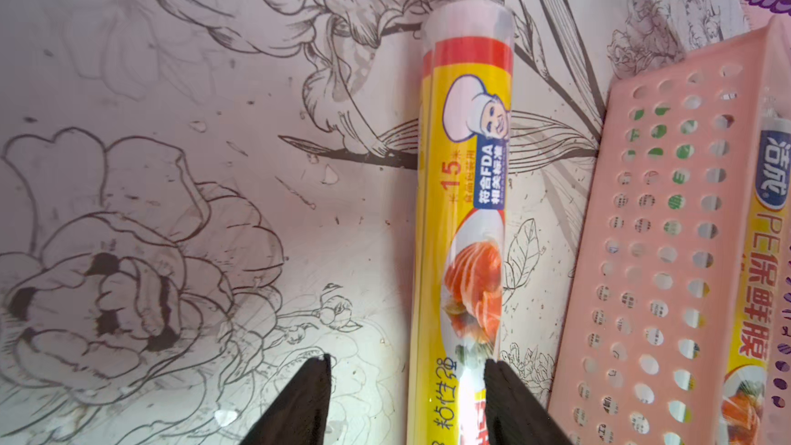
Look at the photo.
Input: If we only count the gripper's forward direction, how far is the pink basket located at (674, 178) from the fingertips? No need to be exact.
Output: Approx. 4 in.
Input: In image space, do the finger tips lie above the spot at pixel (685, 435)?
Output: Yep.
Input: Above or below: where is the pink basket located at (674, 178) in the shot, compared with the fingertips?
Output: Above.
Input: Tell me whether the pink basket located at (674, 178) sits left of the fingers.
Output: nope
